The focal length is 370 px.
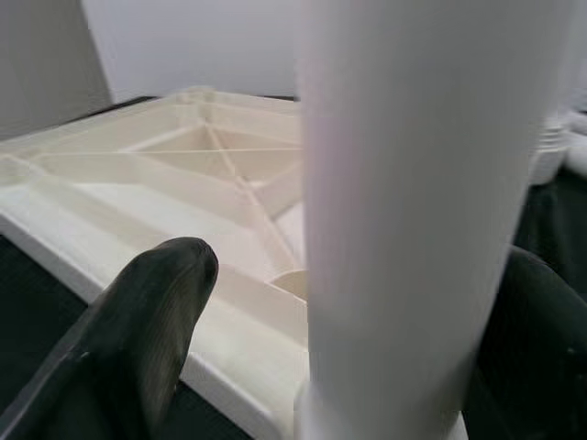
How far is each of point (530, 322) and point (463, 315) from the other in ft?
0.040

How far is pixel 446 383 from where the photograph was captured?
0.222 feet

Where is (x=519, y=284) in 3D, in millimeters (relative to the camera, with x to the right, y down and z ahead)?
(41, 13, 67)

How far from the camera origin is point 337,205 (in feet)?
0.184

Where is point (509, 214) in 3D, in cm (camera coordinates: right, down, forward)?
(3.3, 0.0, 5.7)

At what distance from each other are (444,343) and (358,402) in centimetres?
2.1

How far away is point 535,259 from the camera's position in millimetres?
72

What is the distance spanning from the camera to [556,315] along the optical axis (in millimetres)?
60

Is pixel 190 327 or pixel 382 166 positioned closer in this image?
pixel 382 166

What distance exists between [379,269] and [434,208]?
1.2cm

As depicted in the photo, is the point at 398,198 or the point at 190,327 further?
the point at 190,327

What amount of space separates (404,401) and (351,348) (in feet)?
0.051

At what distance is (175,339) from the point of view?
0.068 m

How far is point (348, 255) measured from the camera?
5.8 centimetres

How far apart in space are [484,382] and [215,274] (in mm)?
62

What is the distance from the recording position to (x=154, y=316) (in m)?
0.062

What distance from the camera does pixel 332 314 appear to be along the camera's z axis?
64mm

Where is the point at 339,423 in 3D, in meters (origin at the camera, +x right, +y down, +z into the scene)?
(0.010, 0.043, 0.076)

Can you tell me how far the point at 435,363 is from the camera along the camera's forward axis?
0.065 m

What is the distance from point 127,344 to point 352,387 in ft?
0.135
